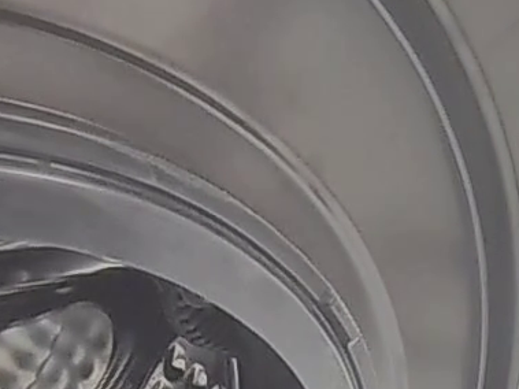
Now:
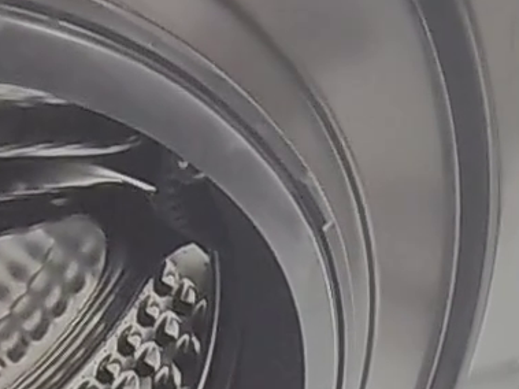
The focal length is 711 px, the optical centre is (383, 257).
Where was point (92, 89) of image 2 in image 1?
[87, 230]
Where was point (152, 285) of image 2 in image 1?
[162, 369]
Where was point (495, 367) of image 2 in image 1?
out of view
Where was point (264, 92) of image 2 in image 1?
[280, 211]
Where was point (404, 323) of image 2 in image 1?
out of view
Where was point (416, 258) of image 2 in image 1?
[444, 356]
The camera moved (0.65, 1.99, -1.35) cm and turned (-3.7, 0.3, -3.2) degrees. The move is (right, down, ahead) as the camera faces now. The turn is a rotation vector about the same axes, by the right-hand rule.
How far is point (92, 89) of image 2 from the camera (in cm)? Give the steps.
Match in image 1: (87, 230)
Lens distortion: too large to triangulate
Depth by eye ≈ 14.6 cm
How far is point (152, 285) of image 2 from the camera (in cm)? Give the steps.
Match in image 1: (162, 369)
Lens distortion: too large to triangulate
Depth by eye ≈ 52.8 cm
